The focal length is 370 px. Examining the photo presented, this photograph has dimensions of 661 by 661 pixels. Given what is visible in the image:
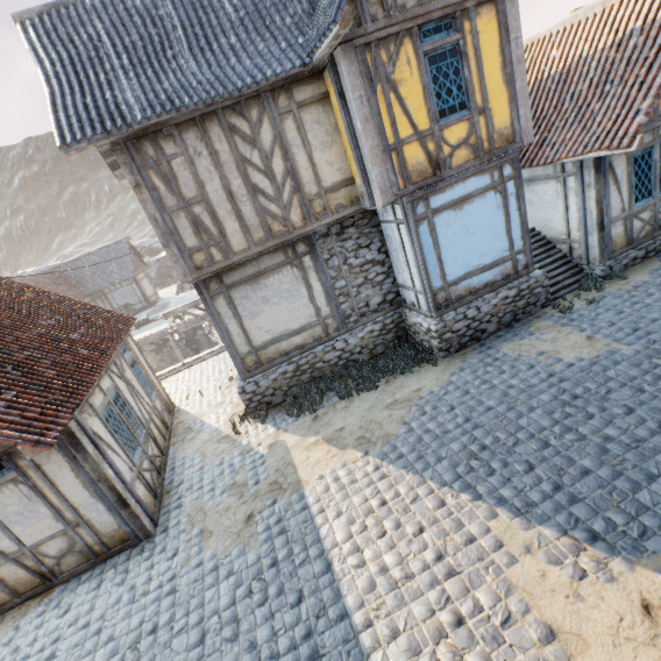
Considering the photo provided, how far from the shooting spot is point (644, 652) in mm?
3650

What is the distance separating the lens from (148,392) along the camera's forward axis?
10.5 m

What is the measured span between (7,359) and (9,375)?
2.46 feet

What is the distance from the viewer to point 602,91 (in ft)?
30.1

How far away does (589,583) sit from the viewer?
4287 millimetres

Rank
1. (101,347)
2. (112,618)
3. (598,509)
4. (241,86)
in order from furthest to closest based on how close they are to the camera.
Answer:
1. (101,347)
2. (241,86)
3. (112,618)
4. (598,509)

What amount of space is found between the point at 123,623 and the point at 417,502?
16.6ft

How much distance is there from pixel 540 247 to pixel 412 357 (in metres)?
5.34

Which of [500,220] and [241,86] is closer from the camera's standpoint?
[241,86]

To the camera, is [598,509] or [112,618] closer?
[598,509]

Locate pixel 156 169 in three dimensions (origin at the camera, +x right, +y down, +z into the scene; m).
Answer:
(-3.50, -3.22, 7.43)

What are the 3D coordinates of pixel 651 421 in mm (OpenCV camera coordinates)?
(4960, 1430, 5944)

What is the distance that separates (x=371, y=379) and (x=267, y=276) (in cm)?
371

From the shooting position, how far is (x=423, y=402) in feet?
26.9

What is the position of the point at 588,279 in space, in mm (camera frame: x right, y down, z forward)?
(6957, -1351, 10424)

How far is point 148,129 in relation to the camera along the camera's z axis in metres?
7.20

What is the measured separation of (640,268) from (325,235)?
8.42 meters

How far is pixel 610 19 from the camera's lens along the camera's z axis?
9362mm

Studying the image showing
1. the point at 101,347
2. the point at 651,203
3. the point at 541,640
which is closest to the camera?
the point at 541,640

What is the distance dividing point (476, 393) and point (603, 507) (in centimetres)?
310

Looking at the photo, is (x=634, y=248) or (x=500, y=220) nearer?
(x=500, y=220)

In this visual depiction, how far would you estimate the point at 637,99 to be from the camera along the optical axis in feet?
27.2

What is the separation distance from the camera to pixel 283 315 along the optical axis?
9731 mm
